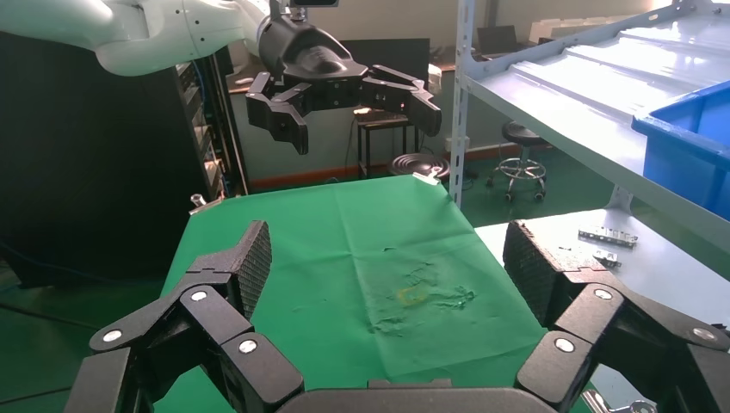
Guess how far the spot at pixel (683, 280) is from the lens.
The spot at pixel (683, 280) sits about 75.7 centimeters away.

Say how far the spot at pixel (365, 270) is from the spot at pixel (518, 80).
Best guess: 45.8 centimeters.

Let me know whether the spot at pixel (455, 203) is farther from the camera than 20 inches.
yes

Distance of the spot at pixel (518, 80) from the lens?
Roughly 69.9 centimeters.

